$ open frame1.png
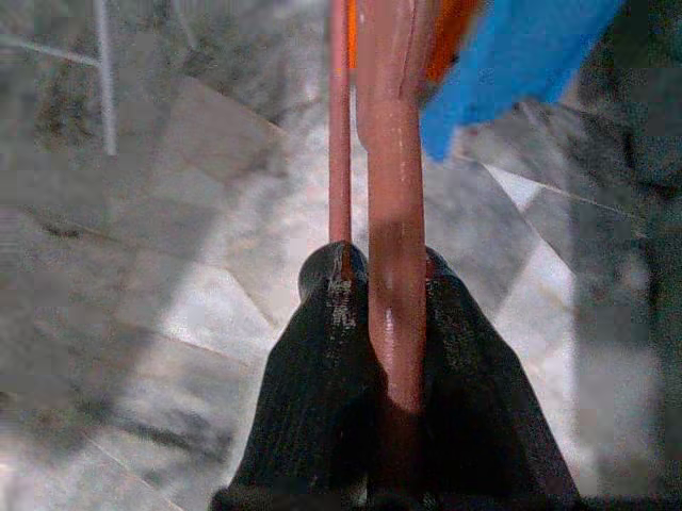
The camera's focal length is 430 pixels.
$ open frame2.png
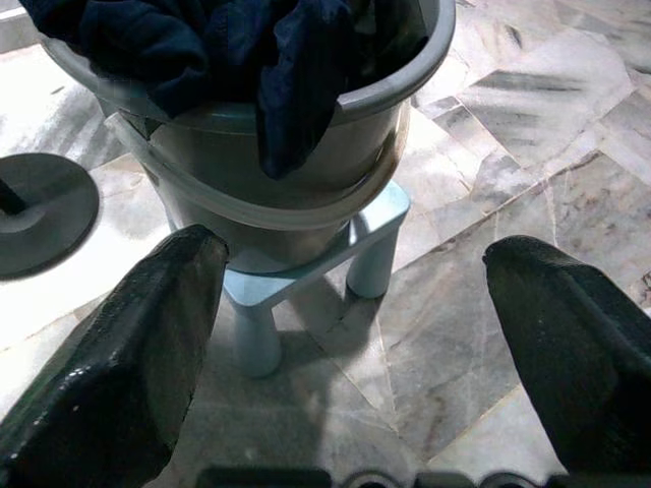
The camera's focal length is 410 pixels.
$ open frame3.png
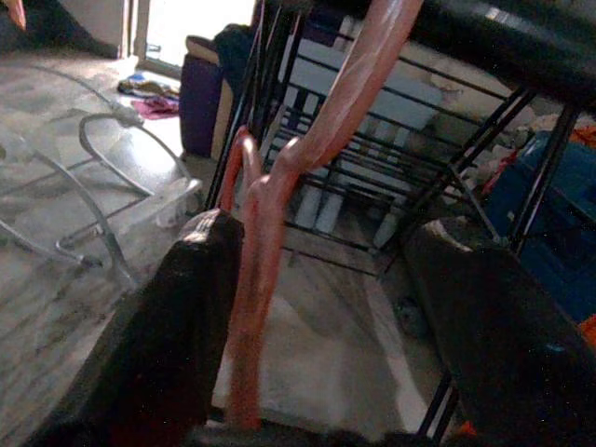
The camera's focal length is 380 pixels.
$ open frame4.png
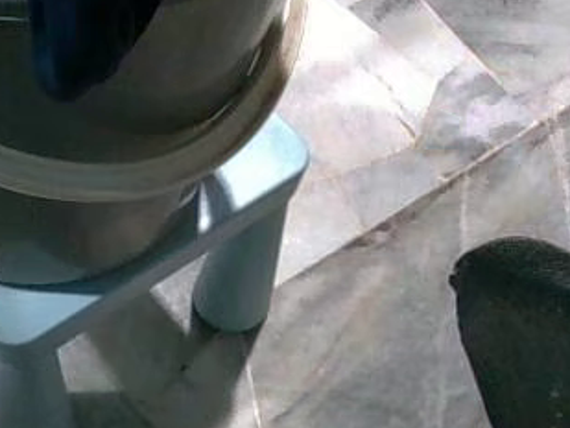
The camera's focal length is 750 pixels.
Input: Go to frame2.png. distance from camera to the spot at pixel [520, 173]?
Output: 0.997 m.
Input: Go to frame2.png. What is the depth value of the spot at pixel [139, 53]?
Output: 0.196 m.
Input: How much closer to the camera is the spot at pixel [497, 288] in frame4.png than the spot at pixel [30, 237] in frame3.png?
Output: 0.904 m.
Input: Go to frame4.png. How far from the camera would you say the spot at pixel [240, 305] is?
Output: 0.747 m.
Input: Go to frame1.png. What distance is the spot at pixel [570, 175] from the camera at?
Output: 0.966 m.
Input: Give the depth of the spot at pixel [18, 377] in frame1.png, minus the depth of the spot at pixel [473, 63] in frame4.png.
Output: -0.393 m.
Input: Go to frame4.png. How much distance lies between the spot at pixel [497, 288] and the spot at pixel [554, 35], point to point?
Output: 1.149 m.
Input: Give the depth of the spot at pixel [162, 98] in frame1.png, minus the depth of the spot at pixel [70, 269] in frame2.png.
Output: 0.257 m.
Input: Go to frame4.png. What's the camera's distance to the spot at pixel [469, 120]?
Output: 1.034 m.
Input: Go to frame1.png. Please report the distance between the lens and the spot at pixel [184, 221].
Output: 0.859 m.
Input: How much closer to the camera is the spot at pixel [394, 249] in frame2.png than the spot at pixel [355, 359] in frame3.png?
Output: 0.332 m.
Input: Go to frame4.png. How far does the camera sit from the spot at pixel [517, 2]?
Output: 1.178 m.
